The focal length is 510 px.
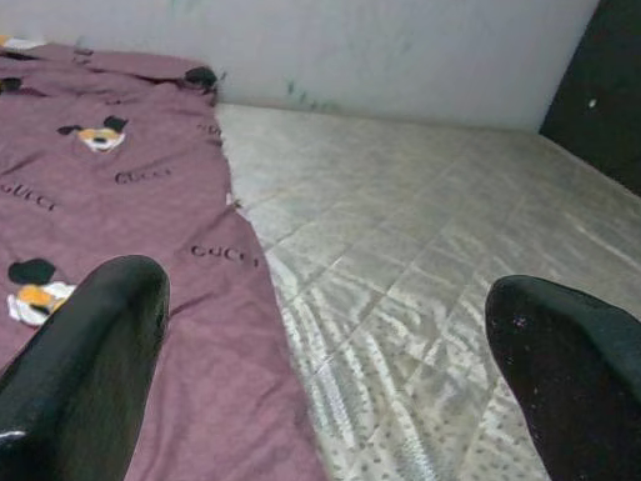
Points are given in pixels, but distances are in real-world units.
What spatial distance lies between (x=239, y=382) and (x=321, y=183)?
60.8 centimetres

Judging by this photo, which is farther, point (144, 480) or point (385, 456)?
point (385, 456)

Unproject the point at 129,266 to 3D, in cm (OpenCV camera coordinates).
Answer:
(-3.4, 0.5, 9.0)

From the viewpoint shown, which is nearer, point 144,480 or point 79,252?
point 144,480

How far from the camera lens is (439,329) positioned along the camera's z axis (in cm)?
73.6

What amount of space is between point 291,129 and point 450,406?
0.87 metres

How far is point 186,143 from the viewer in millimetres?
997

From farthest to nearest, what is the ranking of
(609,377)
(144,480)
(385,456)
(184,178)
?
(184,178), (385,456), (144,480), (609,377)

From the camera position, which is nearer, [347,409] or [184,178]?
[347,409]

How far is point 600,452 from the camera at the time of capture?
7.0cm

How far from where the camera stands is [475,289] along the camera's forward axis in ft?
2.78

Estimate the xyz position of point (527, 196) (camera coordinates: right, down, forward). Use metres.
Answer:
(0.501, -0.105, 1.261)

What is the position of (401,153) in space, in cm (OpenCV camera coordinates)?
(20.7, -22.4, 133.0)

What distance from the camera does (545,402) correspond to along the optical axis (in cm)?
8.4

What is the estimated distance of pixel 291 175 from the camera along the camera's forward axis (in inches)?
42.07

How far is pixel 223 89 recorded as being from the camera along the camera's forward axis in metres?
1.36

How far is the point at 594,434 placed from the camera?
0.235ft

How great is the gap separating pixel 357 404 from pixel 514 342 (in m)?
0.52

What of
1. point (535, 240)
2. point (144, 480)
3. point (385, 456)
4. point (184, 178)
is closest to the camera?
point (144, 480)

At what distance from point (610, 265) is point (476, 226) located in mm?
272

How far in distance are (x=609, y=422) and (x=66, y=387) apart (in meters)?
0.07

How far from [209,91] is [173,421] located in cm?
92.2

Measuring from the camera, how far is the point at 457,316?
0.77m
